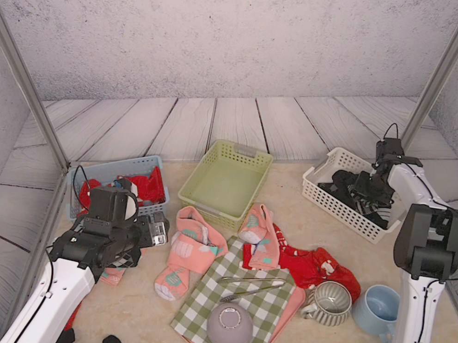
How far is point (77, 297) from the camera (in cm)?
50.3
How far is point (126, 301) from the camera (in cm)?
91.4
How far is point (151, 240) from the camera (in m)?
0.696
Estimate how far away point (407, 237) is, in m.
0.639
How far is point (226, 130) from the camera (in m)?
1.177
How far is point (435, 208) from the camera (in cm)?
64.1
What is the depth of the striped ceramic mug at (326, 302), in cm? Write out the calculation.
Real size: about 11.8 cm
Edge pixels: (318, 323), (335, 281)
Size in the image = sqrt((335 - 318)^2 + (323 - 281)^2) = 45 px
Focal length: about 350 px
Distance from the camera = focal length * real size / size in the image = 350 * 11.8 / 45 = 91.8 cm
